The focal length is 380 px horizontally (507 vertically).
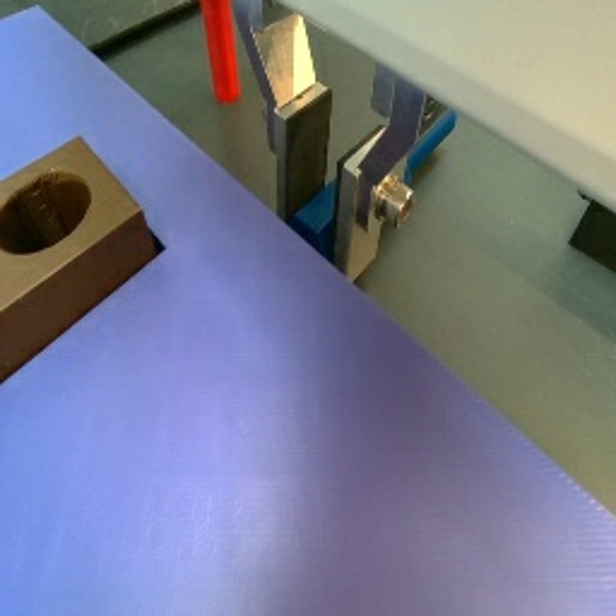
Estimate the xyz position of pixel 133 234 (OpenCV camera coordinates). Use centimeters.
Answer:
(-3.5, -1.2, 7.9)

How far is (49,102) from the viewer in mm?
118

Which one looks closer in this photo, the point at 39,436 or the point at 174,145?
the point at 39,436

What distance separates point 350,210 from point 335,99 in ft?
0.39

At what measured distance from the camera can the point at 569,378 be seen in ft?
0.43

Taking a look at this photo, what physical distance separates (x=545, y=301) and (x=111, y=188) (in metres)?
0.15

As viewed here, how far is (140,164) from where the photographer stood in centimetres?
10.2

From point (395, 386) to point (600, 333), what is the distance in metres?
0.12

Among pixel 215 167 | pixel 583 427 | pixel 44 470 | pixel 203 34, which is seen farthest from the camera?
pixel 203 34

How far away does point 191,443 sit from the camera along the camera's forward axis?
64 mm

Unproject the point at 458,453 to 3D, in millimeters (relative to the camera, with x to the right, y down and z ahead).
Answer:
(26, 18, 62)

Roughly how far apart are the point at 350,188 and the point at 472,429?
0.236 feet

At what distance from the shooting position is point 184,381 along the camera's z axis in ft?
0.23

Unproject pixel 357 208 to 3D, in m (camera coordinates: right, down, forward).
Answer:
(0.018, -0.025, 0.122)

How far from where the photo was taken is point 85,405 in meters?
0.07

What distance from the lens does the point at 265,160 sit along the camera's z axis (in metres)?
0.19

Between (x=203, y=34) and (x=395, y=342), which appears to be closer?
(x=395, y=342)

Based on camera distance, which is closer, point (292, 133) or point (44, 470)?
point (44, 470)

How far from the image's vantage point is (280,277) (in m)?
0.08

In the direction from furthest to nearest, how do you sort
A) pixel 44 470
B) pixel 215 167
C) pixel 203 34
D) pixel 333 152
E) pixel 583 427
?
pixel 203 34
pixel 333 152
pixel 583 427
pixel 215 167
pixel 44 470

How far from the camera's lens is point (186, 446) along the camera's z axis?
6.4 centimetres

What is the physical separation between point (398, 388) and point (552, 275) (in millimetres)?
121

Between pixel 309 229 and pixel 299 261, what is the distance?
69mm
